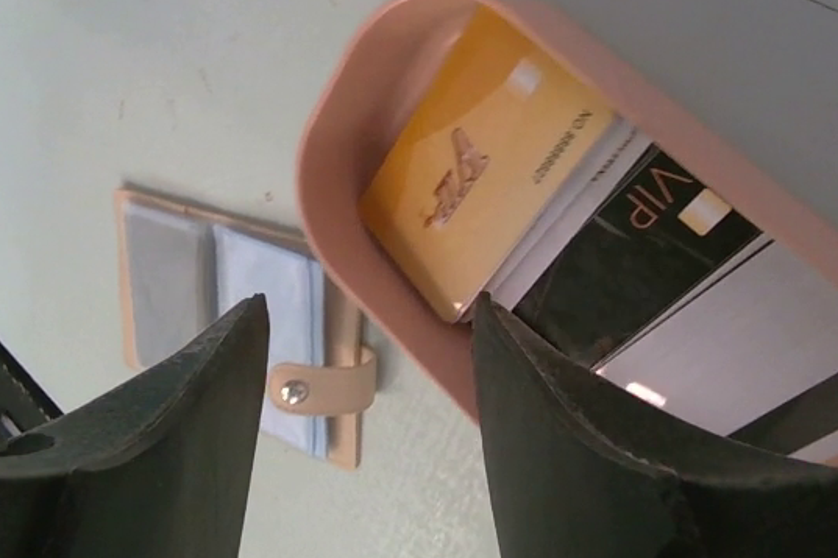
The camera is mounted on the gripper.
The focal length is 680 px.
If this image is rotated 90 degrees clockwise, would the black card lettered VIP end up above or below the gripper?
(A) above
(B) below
B
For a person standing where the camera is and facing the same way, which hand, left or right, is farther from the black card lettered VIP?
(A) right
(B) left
B
